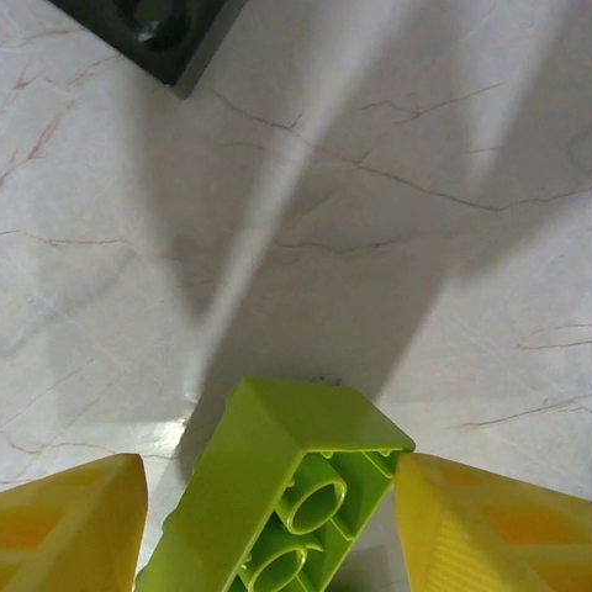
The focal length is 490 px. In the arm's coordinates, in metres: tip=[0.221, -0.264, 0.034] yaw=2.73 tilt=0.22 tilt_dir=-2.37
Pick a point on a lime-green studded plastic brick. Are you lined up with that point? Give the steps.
Lime-green studded plastic brick: at (279, 530)
Spot straight below the gripper: (269, 480)
Error right in the image ≈ 0.001 m
Error up in the image ≈ -0.008 m
Image right, in the arm's axes = (cos(yaw), sin(yaw)) = (cos(2.73), sin(2.73)) = (-0.916, 0.400)
Image up, in the arm's axes = (-sin(yaw), cos(yaw)) = (-0.400, -0.916)
Move = error right × image right + error up × image up = 0.001 × (-0.916, 0.400) + (-0.008) × (-0.400, -0.916) = (0.002, 0.008) m
Target = tip + move = (0.221, -0.264) + (0.002, 0.008) = (0.223, -0.256) m
Distance to move = √(0.002² + 0.008²) = 0.008 m
Lined up (within 0.02 m)? 0.008 < 0.02, so yes
